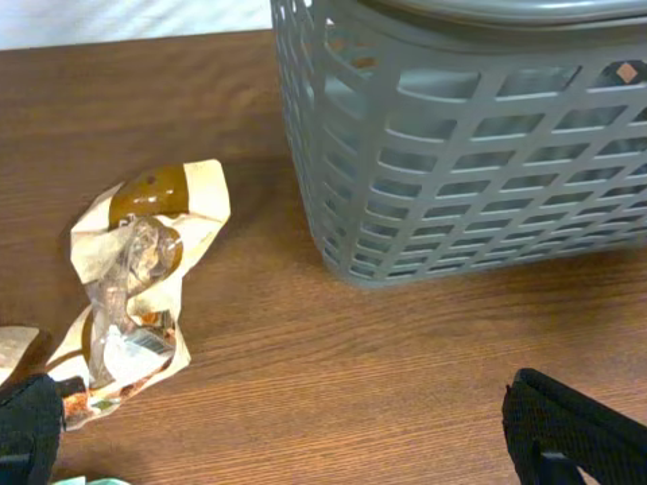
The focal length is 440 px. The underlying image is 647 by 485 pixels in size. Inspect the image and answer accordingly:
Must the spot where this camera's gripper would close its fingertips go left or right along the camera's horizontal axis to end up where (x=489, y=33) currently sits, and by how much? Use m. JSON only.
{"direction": "right", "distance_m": 0.055}

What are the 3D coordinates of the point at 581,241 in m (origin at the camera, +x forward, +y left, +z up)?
(0.351, -0.199, 0.000)

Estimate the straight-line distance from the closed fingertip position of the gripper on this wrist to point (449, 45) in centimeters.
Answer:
11.1

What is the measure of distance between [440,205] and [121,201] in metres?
0.257

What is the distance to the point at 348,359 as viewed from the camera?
0.339 meters

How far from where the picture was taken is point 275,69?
50.9 cm

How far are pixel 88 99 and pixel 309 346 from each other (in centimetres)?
36.1

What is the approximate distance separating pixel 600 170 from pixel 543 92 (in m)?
0.087

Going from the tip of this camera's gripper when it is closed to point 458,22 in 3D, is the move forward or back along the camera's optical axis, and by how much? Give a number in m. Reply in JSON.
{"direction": "forward", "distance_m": 0.022}

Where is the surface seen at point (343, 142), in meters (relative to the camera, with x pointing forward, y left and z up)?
(0.204, -0.009, 0.047)

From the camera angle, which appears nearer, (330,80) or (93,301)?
(330,80)

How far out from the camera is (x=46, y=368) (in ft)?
0.941

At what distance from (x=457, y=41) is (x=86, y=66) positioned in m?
0.492

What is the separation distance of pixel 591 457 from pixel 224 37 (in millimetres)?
564

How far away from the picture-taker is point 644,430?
0.232ft

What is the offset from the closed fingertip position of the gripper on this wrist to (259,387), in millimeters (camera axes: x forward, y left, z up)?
(226, 40, -73)

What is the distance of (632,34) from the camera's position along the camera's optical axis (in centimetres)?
13.7

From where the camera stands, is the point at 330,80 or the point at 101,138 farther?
the point at 101,138

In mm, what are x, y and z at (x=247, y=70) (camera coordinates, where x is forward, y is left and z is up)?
(502, 89, 199)

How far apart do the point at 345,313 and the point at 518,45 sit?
25.5 cm

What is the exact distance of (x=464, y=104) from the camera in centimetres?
16.5

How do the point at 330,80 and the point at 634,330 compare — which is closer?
the point at 330,80

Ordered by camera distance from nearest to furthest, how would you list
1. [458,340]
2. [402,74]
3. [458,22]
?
[458,22], [402,74], [458,340]

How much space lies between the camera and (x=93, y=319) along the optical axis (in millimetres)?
297

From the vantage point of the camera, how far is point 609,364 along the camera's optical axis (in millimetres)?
357

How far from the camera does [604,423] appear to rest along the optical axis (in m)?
0.072

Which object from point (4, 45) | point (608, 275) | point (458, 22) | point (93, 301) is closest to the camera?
point (458, 22)
